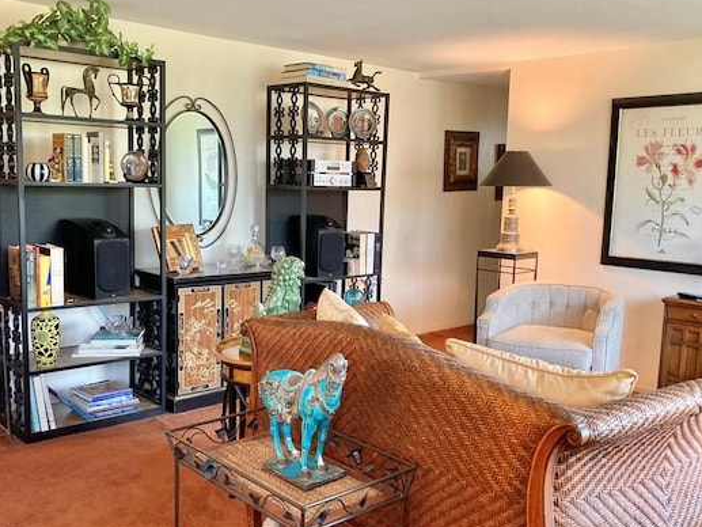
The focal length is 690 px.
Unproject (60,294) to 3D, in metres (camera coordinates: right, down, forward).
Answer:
(-1.49, 0.16, 3.50)

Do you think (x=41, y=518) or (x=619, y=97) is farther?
(x=619, y=97)

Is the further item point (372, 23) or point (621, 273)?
point (621, 273)

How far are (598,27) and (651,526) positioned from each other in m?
3.09

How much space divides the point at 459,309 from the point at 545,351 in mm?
2561

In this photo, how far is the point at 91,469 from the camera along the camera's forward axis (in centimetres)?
315

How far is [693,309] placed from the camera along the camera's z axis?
4.01 meters

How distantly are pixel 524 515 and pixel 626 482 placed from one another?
1.04 feet

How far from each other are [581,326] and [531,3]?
1.95 metres

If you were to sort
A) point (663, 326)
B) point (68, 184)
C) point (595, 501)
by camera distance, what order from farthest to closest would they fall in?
point (663, 326)
point (68, 184)
point (595, 501)

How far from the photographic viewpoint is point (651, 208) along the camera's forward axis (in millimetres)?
4582

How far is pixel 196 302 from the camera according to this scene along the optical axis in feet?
13.0

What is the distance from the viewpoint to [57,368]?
137 inches

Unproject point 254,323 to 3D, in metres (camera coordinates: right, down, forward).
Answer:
(-0.34, 0.21, 2.43)

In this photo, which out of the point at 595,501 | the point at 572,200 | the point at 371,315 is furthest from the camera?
the point at 572,200

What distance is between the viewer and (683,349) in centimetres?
406

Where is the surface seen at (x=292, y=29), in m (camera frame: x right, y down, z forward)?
(-0.35, -1.38, 4.13)

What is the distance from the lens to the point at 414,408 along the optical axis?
73.5 inches

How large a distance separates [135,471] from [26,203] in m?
1.56

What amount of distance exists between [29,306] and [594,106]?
12.5 ft

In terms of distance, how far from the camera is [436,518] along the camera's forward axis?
1.81m

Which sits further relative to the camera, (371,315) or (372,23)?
(372,23)

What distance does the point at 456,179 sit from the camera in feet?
20.5
